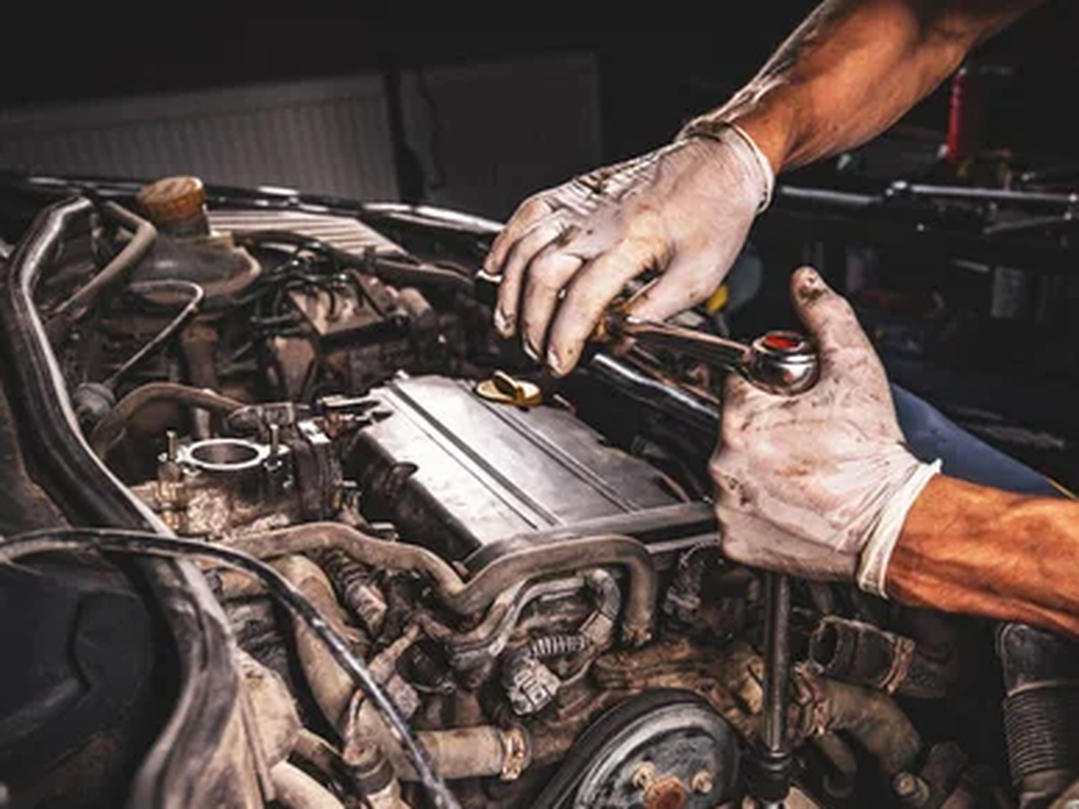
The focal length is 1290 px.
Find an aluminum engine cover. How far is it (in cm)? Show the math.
Position in the image: (507, 476)
Endpoints: (354, 443), (713, 524)
Size in the image = √((713 - 354)² + (524 - 443)²) = 368 px
Actual size ≈ 30.0 cm
Distance from the camera = focal length · actual size / size in the image = 1290 · 30.0 / 368 = 105.2 cm
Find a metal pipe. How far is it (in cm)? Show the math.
Position in the image: (490, 574)
Endpoints: (234, 540), (652, 585)
Size in the image = √((652 - 234)² + (585 - 540)²) = 420 px
Actual size ≈ 29.1 cm
Distance from the camera = focal length · actual size / size in the image = 1290 · 29.1 / 420 = 89.4 cm
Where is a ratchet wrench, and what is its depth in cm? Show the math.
Position in the image: (710, 348)
Endpoints: (476, 290), (816, 373)
Size in the image = √((816 - 476)² + (373 - 290)²) = 350 px
Actual size ≈ 22.4 cm
Distance from the camera = focal length · actual size / size in the image = 1290 · 22.4 / 350 = 82.6 cm
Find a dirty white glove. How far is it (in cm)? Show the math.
Position in the image: (818, 460)
Endpoints: (810, 576), (821, 279)
Size in the image = √((821 - 810)² + (576 - 279)²) = 297 px
Actual size ≈ 18.9 cm
Distance from the camera = focal length · actual size / size in the image = 1290 · 18.9 / 297 = 82.1 cm
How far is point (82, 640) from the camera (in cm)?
68.2
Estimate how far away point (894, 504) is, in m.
0.804
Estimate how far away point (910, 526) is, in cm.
80.5
